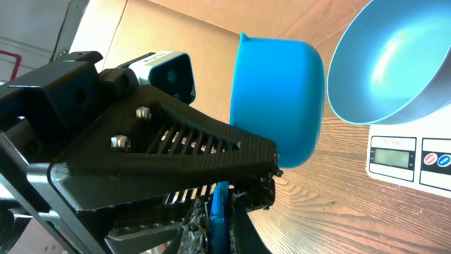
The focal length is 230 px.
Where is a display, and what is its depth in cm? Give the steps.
Location: (387, 157)
Edges: (375, 155), (408, 160)
Size in pixels = √((408 − 375)² + (160 − 155)²) = 33 px
Physical size ≈ 4.3 cm
Depth = focal length × physical size / size in pixels = 230 × 4.3 / 33 = 30.0 cm
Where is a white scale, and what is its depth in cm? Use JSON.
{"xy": [409, 147], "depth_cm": 28.3}
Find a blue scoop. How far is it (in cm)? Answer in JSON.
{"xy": [279, 87], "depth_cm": 10.3}
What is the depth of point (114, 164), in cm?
7.4
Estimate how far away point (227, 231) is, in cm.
7.1
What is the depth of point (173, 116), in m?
0.10
